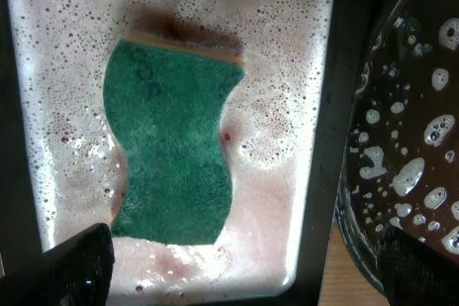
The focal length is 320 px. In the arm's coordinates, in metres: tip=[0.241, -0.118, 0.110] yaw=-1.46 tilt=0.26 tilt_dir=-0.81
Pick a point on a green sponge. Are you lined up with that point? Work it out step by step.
Green sponge: pixel (169, 83)
Spot straight below the gripper: (209, 139)
Error right in the image ≈ -0.020 m
Error up in the image ≈ 0.033 m
Image right, in the arm's axes = (cos(yaw), sin(yaw)) = (cos(-1.46), sin(-1.46)) = (0.111, -0.994)
Image up, in the arm's axes = (-sin(yaw), cos(yaw)) = (0.994, 0.111)
Move = error right × image right + error up × image up = -0.020 × (0.111, -0.994) + 0.033 × (0.994, 0.111) = (0.031, 0.024) m
Target = tip + move = (0.241, -0.118) + (0.031, 0.024) = (0.272, -0.094) m
Distance to move = √(0.031² + 0.024²) = 0.039 m
Lined up (within 0.02 m)? 0.039 ≥ 0.02, so no
